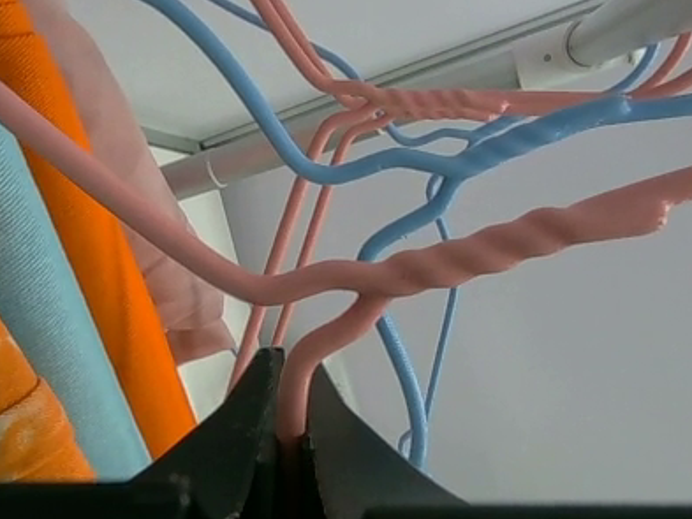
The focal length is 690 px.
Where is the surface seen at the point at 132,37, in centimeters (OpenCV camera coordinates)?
(-19.3, -20.1, 61.0)

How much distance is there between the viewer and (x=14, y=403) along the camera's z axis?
18.4cm

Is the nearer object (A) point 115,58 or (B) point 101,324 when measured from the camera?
(B) point 101,324

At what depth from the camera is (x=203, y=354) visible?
1.146 feet

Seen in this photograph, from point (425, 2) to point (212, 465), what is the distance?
0.747 meters

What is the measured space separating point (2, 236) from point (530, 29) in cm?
86.5

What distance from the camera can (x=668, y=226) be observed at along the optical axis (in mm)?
937

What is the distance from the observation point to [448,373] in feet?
3.323

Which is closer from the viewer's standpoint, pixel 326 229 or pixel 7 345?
pixel 7 345

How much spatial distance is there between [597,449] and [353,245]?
0.443 meters

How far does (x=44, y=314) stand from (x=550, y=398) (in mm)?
863

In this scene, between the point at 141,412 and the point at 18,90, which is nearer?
the point at 18,90

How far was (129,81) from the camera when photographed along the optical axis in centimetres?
71.1

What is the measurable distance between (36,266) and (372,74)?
2.641 feet

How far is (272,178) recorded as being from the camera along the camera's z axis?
1065 millimetres

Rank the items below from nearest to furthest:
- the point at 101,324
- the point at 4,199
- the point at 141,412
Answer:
the point at 4,199, the point at 101,324, the point at 141,412

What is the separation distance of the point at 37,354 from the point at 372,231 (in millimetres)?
819

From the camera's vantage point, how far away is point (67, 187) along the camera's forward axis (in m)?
0.261

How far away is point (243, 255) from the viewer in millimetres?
1081

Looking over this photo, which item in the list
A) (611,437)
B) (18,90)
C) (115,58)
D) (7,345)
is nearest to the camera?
(7,345)

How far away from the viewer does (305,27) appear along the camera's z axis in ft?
2.360

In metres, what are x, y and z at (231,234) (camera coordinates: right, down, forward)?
(-0.184, -0.039, 1.086)

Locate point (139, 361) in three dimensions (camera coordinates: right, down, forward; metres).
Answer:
(-0.092, 0.046, 0.299)
